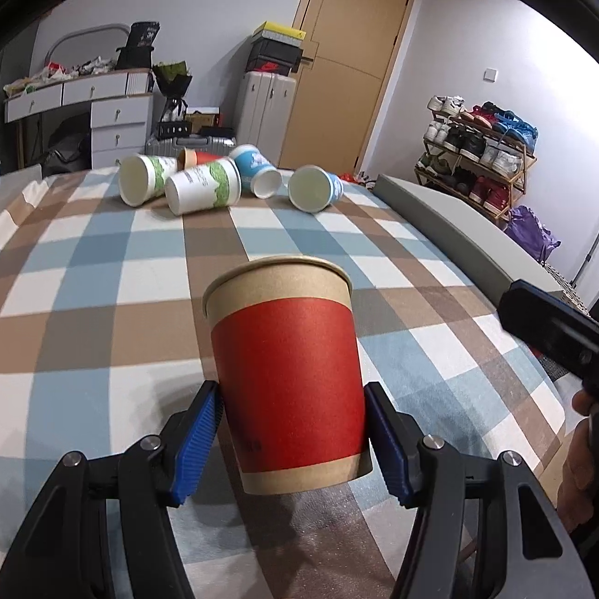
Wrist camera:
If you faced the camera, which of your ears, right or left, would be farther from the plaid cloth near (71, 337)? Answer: left
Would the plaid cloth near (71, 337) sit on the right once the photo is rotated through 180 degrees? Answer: yes
